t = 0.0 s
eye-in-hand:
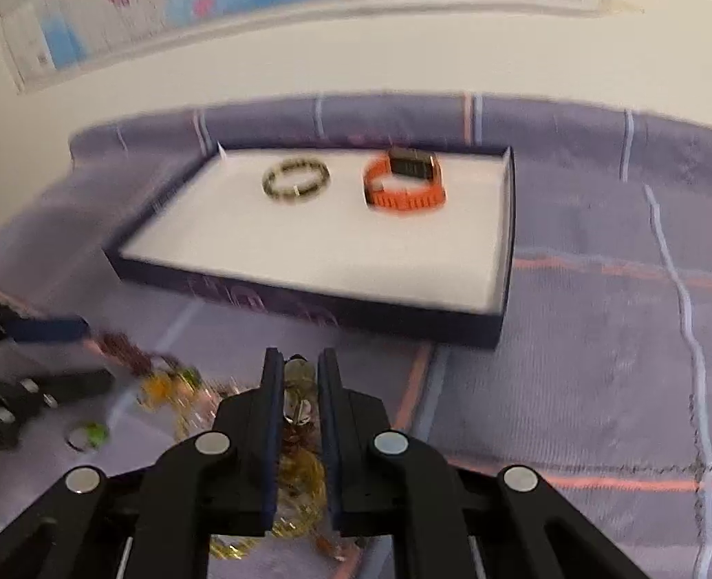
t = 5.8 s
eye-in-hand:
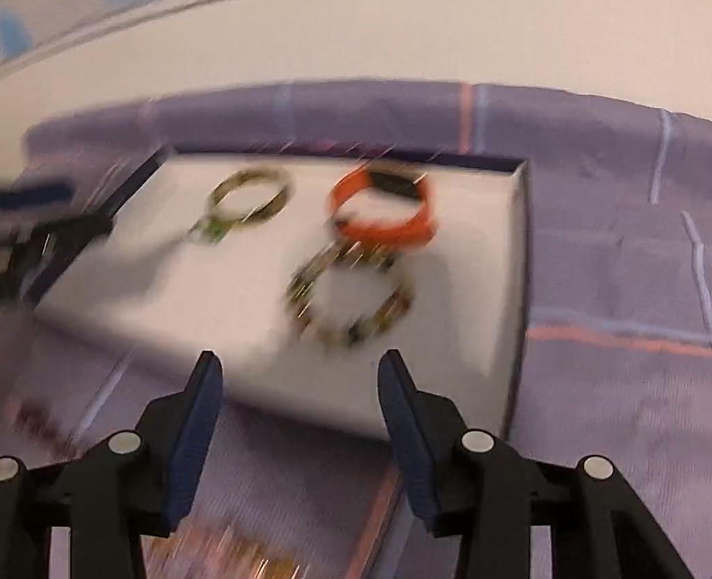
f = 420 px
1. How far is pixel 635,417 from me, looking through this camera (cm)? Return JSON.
{"estimate_cm": 16.2}
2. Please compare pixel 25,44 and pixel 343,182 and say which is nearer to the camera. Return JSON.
{"estimate": "pixel 343,182"}
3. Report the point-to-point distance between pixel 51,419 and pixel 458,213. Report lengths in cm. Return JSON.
{"estimate_cm": 28.7}
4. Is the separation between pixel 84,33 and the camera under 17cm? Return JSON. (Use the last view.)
{"estimate": false}
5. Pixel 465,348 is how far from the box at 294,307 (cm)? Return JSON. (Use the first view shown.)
{"estimate_cm": 10.5}
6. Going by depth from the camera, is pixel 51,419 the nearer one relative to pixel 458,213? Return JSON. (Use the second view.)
{"estimate": true}
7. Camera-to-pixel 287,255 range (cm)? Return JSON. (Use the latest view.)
{"estimate_cm": 26.2}
